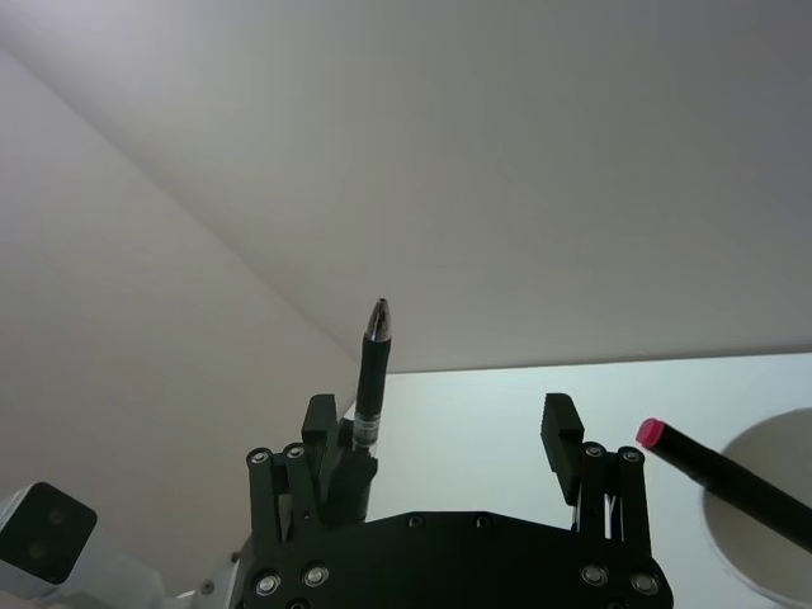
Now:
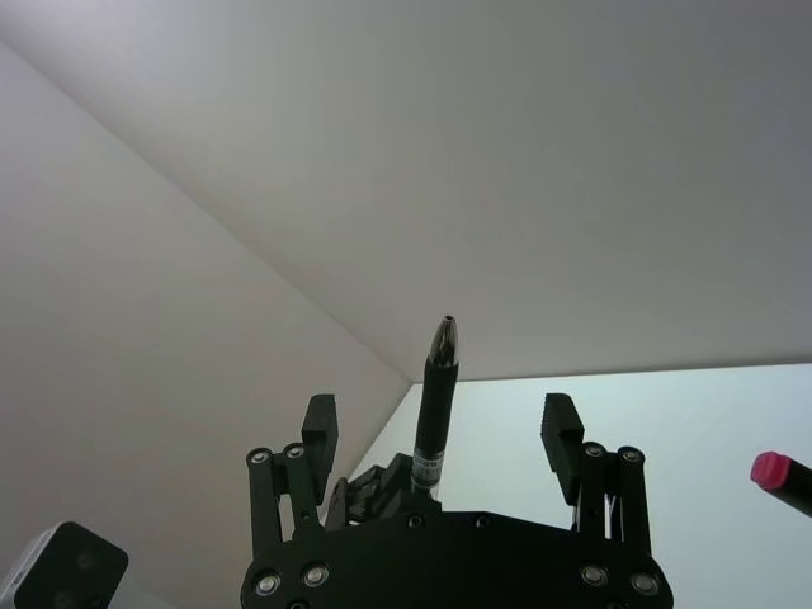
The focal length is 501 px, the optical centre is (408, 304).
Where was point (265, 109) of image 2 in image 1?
[235, 104]
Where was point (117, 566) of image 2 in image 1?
[86, 523]
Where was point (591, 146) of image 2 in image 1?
[531, 160]
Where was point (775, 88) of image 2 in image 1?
[676, 122]
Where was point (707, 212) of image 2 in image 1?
[627, 223]
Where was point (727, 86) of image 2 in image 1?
[640, 118]
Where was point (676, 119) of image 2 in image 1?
[601, 142]
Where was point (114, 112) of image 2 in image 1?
[79, 94]
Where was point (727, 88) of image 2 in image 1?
[640, 119]
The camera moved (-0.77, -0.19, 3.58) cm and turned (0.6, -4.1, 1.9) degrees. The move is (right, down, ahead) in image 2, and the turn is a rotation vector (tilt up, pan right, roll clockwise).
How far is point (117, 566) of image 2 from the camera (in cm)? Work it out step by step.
Same point in image 1: (86, 523)
Lens distortion: small
With the camera's turn undone = (86, 523) rotated by (-0.6, 4.1, -1.9) degrees = (140, 530)
Disparity in y = 530 - 566 = -36 px
Pixels from centre = 530 - 304 = 226 px
Depth = (focal length * move down - pixels from centre * move ahead) / disparity = (501 * (-0.19) - 226 * 3.58) / (-36) = (-95.19 - 809.08) / (-36) = -904.27 / (-36) = 25.1 cm
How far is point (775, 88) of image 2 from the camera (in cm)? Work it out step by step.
Same point in image 1: (676, 122)
Lens distortion: small
With the camera's turn undone = (676, 122) rotated by (-0.6, 4.1, -1.9) degrees = (716, 111)
Disparity in x = 716 - 775 = -59 px
Pixels from centre = 716 - 408 = 308 px
Depth = (focal length * move right - pixels from centre * move ahead) / disparity = (501 * (-0.77) - 308 * 3.58) / (-59) = (-385.77 - 1102.64) / (-59) = -1488.41 / (-59) = 25.2 cm
